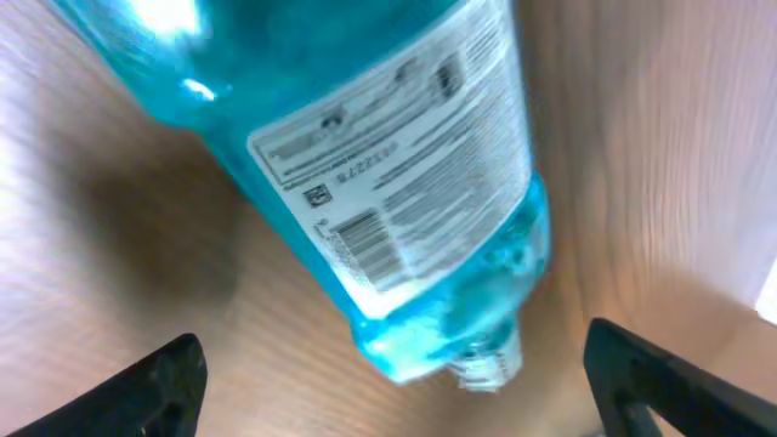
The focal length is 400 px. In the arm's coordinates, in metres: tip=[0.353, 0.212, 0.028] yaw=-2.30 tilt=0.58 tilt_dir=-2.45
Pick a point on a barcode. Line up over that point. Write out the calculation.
Barcode: pixel (363, 243)
Spot straight below the gripper: (371, 344)
Gap right in the image ≈ -0.003 m
Gap up in the image ≈ 0.032 m
Image right, in the arm's axes = (cos(yaw), sin(yaw)) = (cos(-2.30), sin(-2.30)) = (-0.666, -0.746)
Image up, in the arm's axes = (-sin(yaw), cos(yaw)) = (0.746, -0.666)
Move = gap right × image right + gap up × image up = -0.003 × (-0.666, -0.746) + 0.032 × (0.746, -0.666) = (0.026, -0.019) m
New position = tip + move = (0.353, 0.212) + (0.026, -0.019) = (0.379, 0.193) m
Distance to move = √(0.026² + (-0.019)²) = 0.032 m
Lined up before moving (within 0.02 m)? 0.032 ≥ 0.02, so no
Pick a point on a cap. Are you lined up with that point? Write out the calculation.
Cap: pixel (487, 363)
Spot straight below the gripper: (371, 344)
Gap right in the image ≈ 0.043 m
Gap up in the image ≈ -0.031 m
Image right, in the arm's axes = (cos(yaw), sin(yaw)) = (cos(-2.30), sin(-2.30)) = (-0.666, -0.746)
Image up, in the arm's axes = (-sin(yaw), cos(yaw)) = (0.746, -0.666)
Move = gap right × image right + gap up × image up = 0.043 × (-0.666, -0.746) + (-0.031) × (0.746, -0.666) = (-0.052, -0.011) m
New position = tip + move = (0.353, 0.212) + (-0.052, -0.011) = (0.301, 0.201) m
Distance to move = √((-0.052)² + (-0.011)²) = 0.053 m
Lined up (within 0.02 m)? 0.053 ≥ 0.02, so no
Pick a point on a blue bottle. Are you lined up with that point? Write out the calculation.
Blue bottle: pixel (363, 134)
Spot straight below the gripper: (371, 344)
Gap right in the image ≈ -0.004 m
Gap up in the image ≈ 0.055 m
Image right, in the arm's axes = (cos(yaw), sin(yaw)) = (cos(-2.30), sin(-2.30)) = (-0.666, -0.746)
Image up, in the arm's axes = (-sin(yaw), cos(yaw)) = (0.746, -0.666)
Move = gap right × image right + gap up × image up = -0.004 × (-0.666, -0.746) + 0.055 × (0.746, -0.666) = (0.044, -0.034) m
New position = tip + move = (0.353, 0.212) + (0.044, -0.034) = (0.397, 0.178) m
Distance to move = √(0.044² + (-0.034)²) = 0.056 m
Lined up (within 0.02 m)? 0.056 ≥ 0.02, so no
